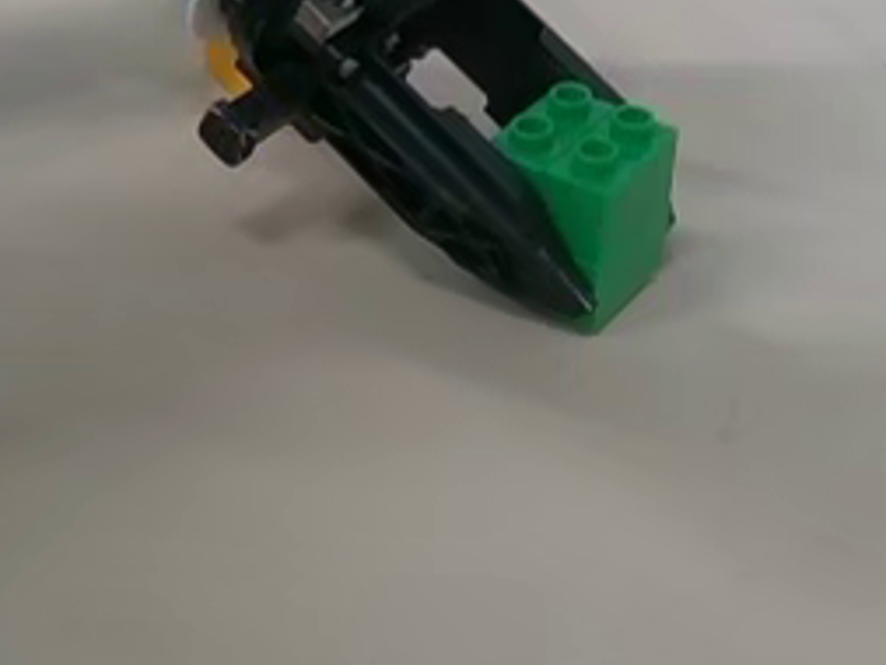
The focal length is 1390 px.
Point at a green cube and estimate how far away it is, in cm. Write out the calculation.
Location: (597, 155)
Endpoints: (564, 86), (649, 278)
Apparent size = sqrt((649 - 564)^2 + (278 - 86)^2) = 210 px
Actual size ≈ 4.6 cm
Depth = focal length * actual size / apparent size = 1390 * 4.6 / 210 = 30.4 cm
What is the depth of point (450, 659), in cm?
22.5
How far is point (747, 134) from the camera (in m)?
0.361
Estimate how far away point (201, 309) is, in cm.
30.2
